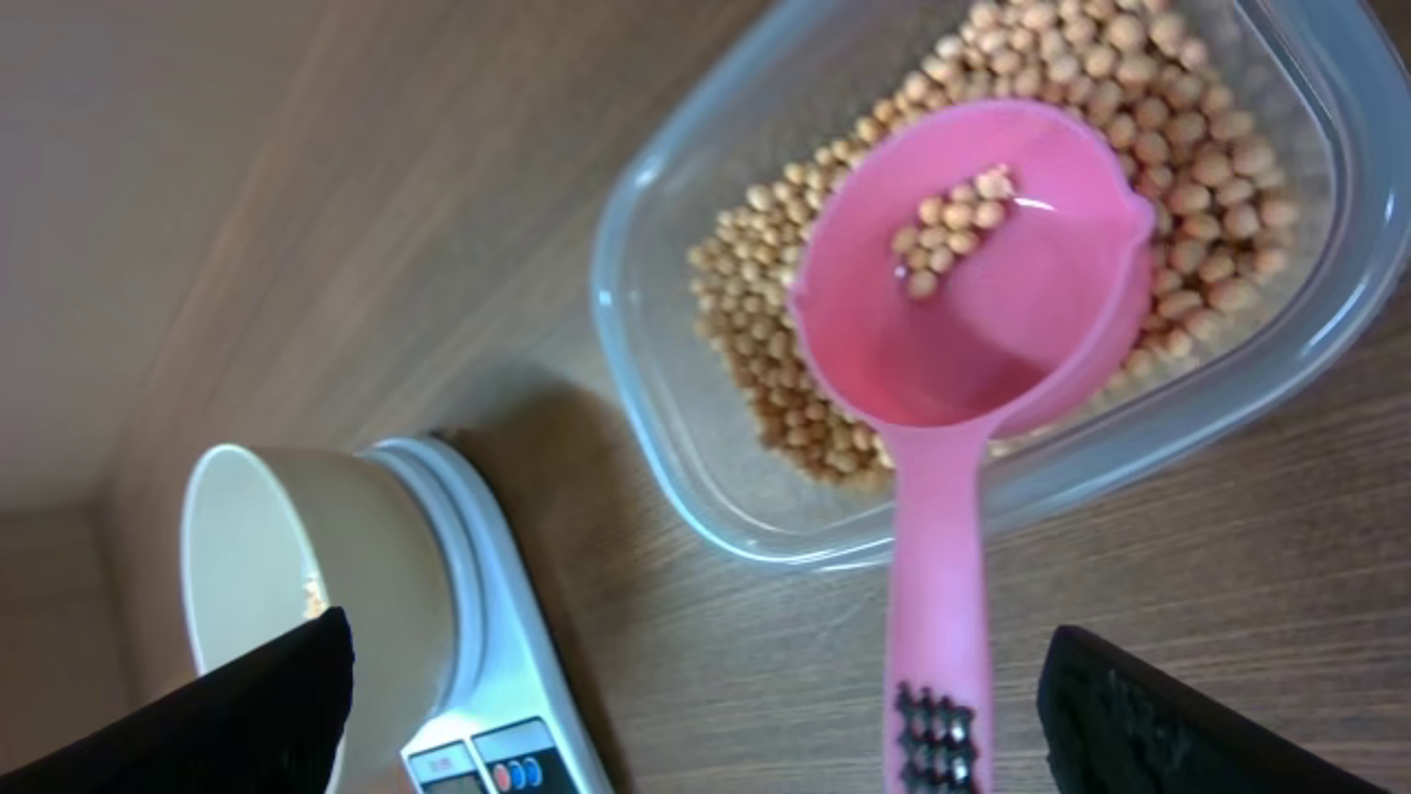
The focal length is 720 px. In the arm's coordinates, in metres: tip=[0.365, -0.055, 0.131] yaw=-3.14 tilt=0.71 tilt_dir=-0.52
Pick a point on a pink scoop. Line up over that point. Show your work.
Pink scoop: pixel (962, 367)
Going straight down, the gripper lands at: (887, 543)
Error right in the picture ≈ 0.002 m
Error up in the picture ≈ 0.035 m
Picture right, in the arm's axes = (cos(yaw), sin(yaw)) = (cos(-3.14), sin(-3.14)) = (-1.000, -0.002)
Picture up, in the arm's axes = (-sin(yaw), cos(yaw)) = (0.002, -1.000)
Move = error right * picture right + error up * picture up = 0.002 * (-1.000, -0.002) + 0.035 * (0.002, -1.000) = (-0.002, -0.035) m
Goal = tip + move = (0.365, -0.055) + (-0.002, -0.035) = (0.363, -0.090) m
Distance to move = sqrt((-0.002)^2 + (-0.035)^2) = 0.035 m
Lined up to begin with (within 0.02 m)? 0.035 >= 0.02, so no
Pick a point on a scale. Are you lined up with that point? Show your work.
Scale: pixel (501, 742)
Going straight down, the gripper lands at: (887, 543)
Error right in the picture ≈ -0.216 m
Error up in the picture ≈ -0.157 m
Picture right, in the arm's axes = (cos(yaw), sin(yaw)) = (cos(-3.14), sin(-3.14)) = (-1.000, -0.002)
Picture up, in the arm's axes = (-sin(yaw), cos(yaw)) = (0.002, -1.000)
Move = error right * picture right + error up * picture up = -0.216 * (-1.000, -0.002) + (-0.157) * (0.002, -1.000) = (0.216, 0.157) m
Goal = tip + move = (0.365, -0.055) + (0.216, 0.157) = (0.581, 0.102) m
Distance to move = sqrt(0.216^2 + 0.157^2) = 0.267 m
Lined up (within 0.02 m)? 0.267 >= 0.02, so no
